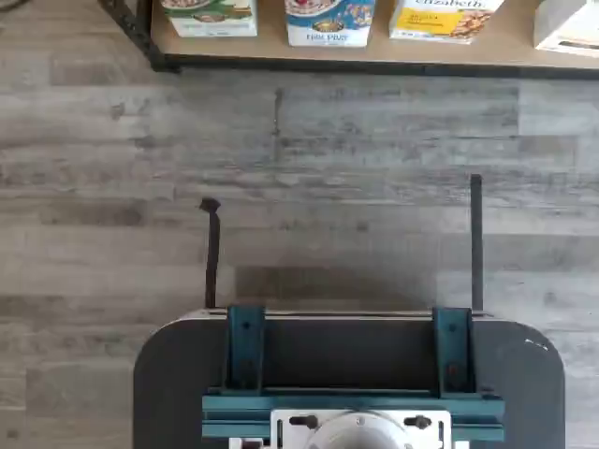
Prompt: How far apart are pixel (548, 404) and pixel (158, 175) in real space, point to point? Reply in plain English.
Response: I'd say 71.0 centimeters.

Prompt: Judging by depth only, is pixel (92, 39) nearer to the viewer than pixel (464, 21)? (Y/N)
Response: N

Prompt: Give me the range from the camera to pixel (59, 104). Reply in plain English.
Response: About 100.9 centimeters from the camera.

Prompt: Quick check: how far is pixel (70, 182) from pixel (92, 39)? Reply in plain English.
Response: Best guess: 25.7 centimeters.

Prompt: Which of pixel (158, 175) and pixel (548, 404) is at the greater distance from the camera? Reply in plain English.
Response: It's pixel (158, 175).

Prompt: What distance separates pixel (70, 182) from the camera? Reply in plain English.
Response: That's 100.5 centimeters.

